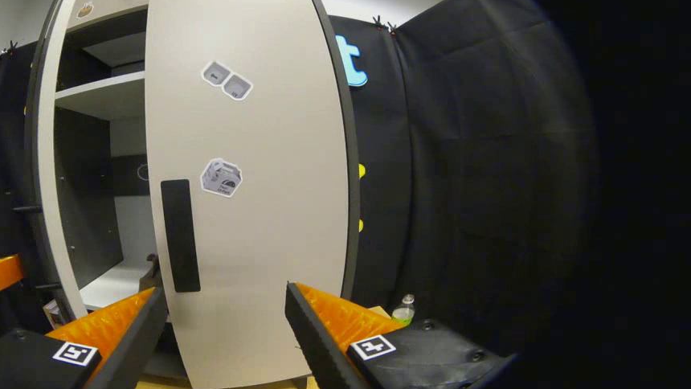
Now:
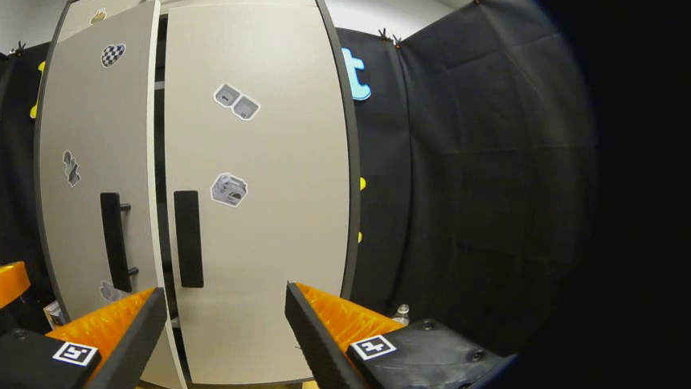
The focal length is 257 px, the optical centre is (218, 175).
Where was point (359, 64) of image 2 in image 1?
[354, 51]
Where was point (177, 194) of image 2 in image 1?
[165, 184]
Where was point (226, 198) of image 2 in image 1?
[218, 187]
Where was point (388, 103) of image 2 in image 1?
[385, 89]
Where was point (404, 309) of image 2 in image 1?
[409, 299]
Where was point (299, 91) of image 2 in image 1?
[291, 72]
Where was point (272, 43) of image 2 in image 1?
[261, 26]
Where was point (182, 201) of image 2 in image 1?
[171, 191]
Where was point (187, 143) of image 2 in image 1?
[176, 130]
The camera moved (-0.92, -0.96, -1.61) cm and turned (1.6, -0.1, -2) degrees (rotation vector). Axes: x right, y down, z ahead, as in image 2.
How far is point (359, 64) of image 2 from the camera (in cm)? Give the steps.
Match in image 1: (354, 51)
Lens distortion: too large to triangulate
Estimated depth ≈ 91.2 cm
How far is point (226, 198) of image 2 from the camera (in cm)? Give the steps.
Match in image 1: (218, 187)
Lens distortion: small
With the camera's turn undone = (218, 187) rotated by (-1.6, 0.1, 2) degrees = (218, 194)
Disparity in x = 218 - 226 = -8 px, too small to triangulate
Estimated depth ≈ 32.2 cm
